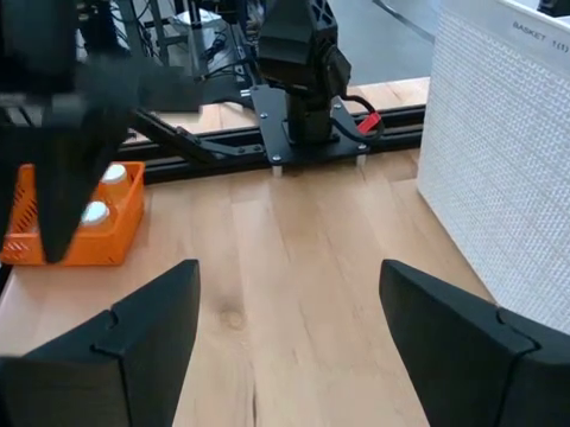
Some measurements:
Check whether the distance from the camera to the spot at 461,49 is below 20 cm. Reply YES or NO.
NO

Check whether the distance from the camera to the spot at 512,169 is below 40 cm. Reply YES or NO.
YES

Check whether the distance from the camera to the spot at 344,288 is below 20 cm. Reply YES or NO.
NO

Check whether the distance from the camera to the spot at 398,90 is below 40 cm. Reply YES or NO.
NO

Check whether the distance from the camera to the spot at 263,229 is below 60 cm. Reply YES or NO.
YES

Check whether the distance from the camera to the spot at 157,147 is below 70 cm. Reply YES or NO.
YES

